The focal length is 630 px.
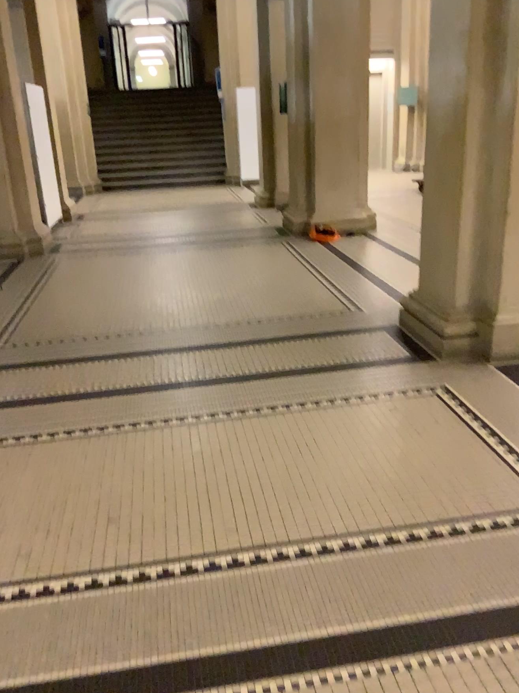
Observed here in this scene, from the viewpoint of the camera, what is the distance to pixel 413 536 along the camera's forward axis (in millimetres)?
2285

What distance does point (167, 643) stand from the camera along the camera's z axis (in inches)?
73.5

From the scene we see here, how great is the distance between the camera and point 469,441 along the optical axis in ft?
9.46

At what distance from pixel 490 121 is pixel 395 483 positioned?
2047 millimetres

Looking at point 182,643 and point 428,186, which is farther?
point 428,186

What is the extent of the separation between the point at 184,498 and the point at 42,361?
6.55ft

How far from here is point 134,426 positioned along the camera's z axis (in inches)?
127

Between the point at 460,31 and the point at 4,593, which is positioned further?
the point at 460,31

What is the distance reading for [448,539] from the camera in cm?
227

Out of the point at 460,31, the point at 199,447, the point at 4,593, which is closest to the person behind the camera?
the point at 4,593

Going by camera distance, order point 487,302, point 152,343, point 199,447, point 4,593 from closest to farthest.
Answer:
point 4,593 < point 199,447 < point 487,302 < point 152,343

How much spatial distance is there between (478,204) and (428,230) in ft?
1.34

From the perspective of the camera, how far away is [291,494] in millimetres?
2562

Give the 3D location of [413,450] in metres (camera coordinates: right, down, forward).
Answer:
(0.69, 0.47, 2.85)

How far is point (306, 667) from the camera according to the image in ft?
5.89

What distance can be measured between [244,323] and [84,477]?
219cm

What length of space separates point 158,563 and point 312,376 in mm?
1754

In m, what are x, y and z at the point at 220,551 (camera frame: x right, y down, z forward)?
(-0.14, 0.73, 2.26)

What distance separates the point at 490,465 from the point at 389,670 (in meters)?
1.18

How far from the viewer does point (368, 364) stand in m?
3.85

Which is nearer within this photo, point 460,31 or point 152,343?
point 460,31

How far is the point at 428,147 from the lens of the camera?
12.2 ft

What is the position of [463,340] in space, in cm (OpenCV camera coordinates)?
(122, -3, 377)
